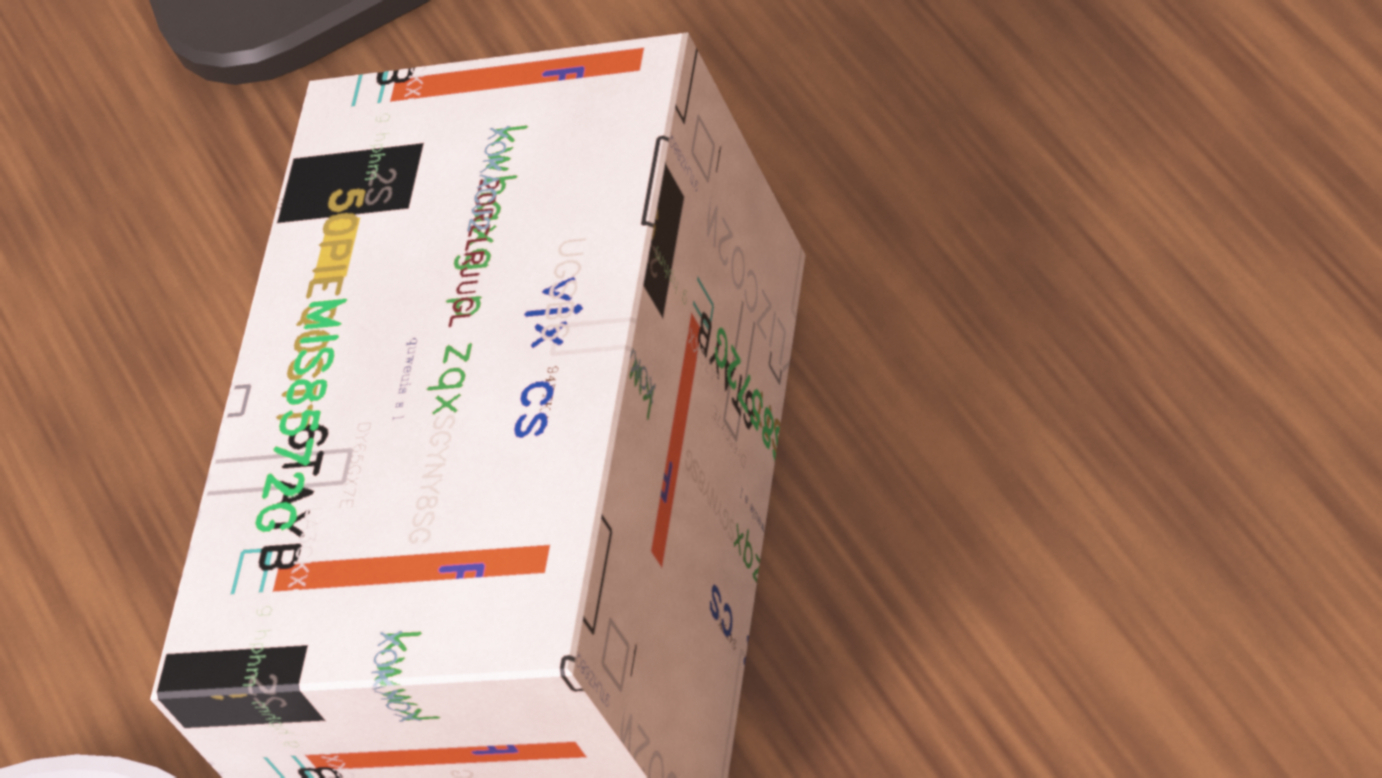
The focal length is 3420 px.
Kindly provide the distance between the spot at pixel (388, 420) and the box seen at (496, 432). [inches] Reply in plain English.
Roughly 0.8 in.
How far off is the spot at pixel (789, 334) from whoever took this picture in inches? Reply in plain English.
25.1 in or so.
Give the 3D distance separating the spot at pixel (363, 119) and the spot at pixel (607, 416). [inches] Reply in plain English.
Approximately 3.6 in.
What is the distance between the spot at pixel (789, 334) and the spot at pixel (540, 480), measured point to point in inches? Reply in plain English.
The distance is about 3.9 in.
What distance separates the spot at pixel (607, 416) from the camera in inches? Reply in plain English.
Its depth is about 21.8 in.
